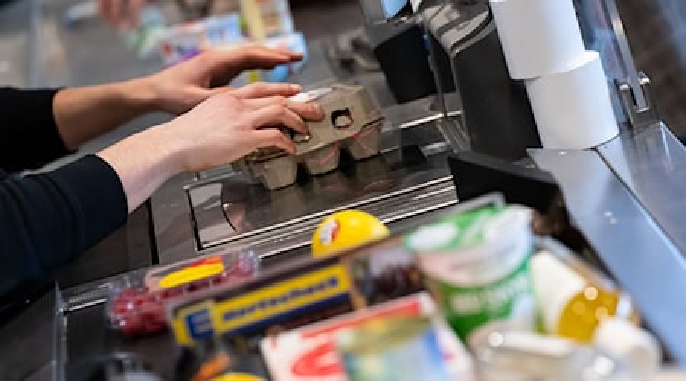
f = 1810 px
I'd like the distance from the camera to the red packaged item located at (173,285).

The depth is 155.5 cm.

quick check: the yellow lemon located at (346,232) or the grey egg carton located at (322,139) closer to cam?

The yellow lemon is closer.

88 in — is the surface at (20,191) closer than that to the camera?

Yes

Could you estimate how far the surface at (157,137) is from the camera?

Approximately 178.9 cm.

